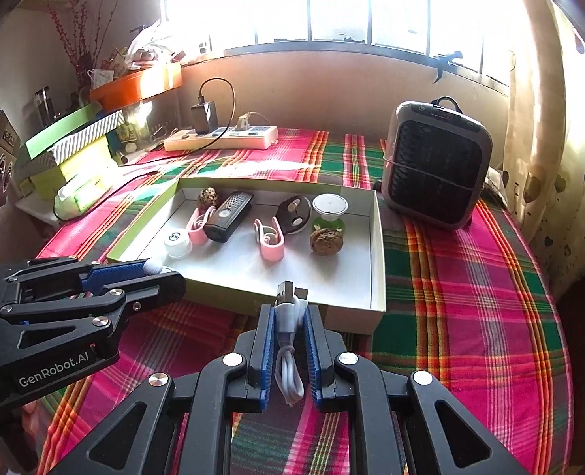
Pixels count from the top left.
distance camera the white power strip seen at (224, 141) 44.0 centimeters.
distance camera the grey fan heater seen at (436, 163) 21.0 centimeters.
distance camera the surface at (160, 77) 45.2 centimeters.
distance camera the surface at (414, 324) 16.8 centimeters.
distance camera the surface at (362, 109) 50.9 centimeters.
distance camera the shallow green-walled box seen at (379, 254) 18.9 centimeters.
